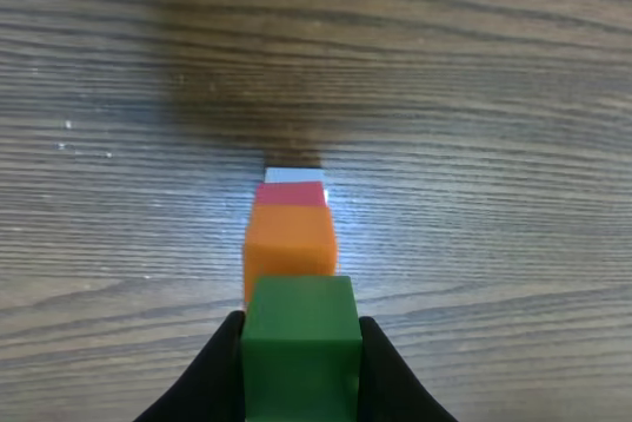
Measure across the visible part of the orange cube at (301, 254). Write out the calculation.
Actual span ≈ 2.6 cm
Opposite edges: (244, 254), (336, 254)
Span in the image = 336 - 244 = 92 px
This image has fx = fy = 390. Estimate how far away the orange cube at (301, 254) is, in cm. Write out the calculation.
Distance from the camera = focal length · actual span / span in the image = 390 · 2.6 / 92 = 11.0 cm
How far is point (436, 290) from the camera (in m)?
0.204
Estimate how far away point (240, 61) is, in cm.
15.6
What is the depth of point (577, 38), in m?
0.154
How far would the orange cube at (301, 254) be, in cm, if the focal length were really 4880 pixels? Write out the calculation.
Distance from the camera = focal length · actual span / span in the image = 4880 · 2.6 / 92 = 137.9 cm
